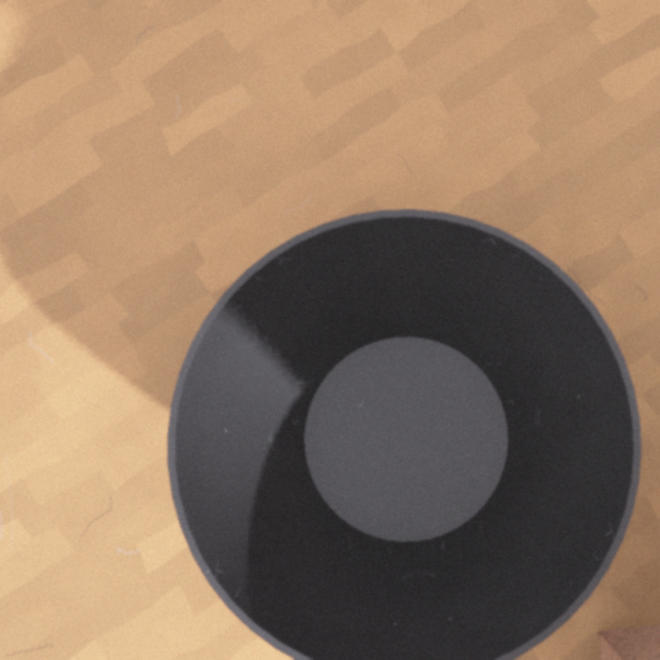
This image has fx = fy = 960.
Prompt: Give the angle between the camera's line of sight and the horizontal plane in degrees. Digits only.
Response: 83

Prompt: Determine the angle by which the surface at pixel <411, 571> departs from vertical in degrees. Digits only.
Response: 32

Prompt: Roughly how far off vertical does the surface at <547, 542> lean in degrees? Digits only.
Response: 29

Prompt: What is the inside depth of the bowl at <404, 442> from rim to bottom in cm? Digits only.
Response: 5.1

